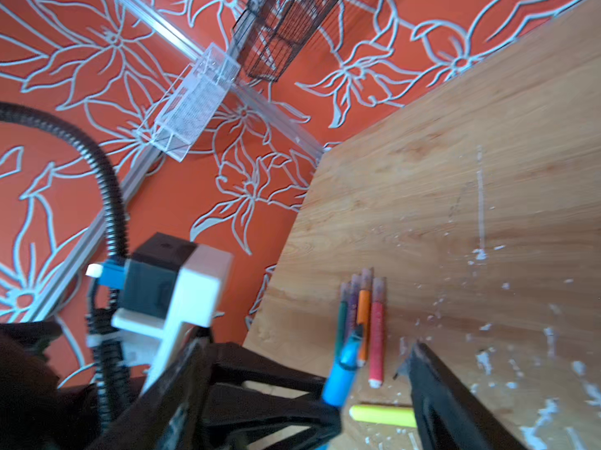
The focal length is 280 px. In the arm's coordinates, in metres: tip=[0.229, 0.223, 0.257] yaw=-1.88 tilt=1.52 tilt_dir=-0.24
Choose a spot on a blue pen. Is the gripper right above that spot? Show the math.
Blue pen: pixel (338, 385)
Going straight down, the gripper lands: below the image
Error right in the image ≈ -0.051 m
Error up in the image ≈ 0.031 m
Image right, in the arm's axes = (cos(yaw), sin(yaw)) = (cos(-1.88), sin(-1.88)) = (-0.304, -0.953)
Image up, in the arm's axes = (-sin(yaw), cos(yaw)) = (0.953, -0.304)
Move = error right × image right + error up × image up = -0.051 × (-0.304, -0.953) + 0.031 × (0.953, -0.304) = (0.045, 0.039) m
Target = tip + move = (0.229, 0.223) + (0.045, 0.039) = (0.274, 0.262) m
Distance to move = √(0.045² + 0.039²) = 0.060 m
Lined up (within 0.02 m)? 0.060 ≥ 0.02, so no
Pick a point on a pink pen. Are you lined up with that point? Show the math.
Pink pen: pixel (380, 282)
Going straight down, the gripper lands: below the image
Error right in the image ≈ -0.113 m
Error up in the image ≈ 0.245 m
Image right, in the arm's axes = (cos(yaw), sin(yaw)) = (cos(-1.88), sin(-1.88)) = (-0.304, -0.953)
Image up, in the arm's axes = (-sin(yaw), cos(yaw)) = (0.953, -0.304)
Move = error right × image right + error up × image up = -0.113 × (-0.304, -0.953) + 0.245 × (0.953, -0.304) = (0.268, 0.033) m
Target = tip + move = (0.229, 0.223) + (0.268, 0.033) = (0.497, 0.256) m
Distance to move = √(0.268² + 0.033²) = 0.270 m
Lined up (within 0.02 m)? 0.270 ≥ 0.02, so no
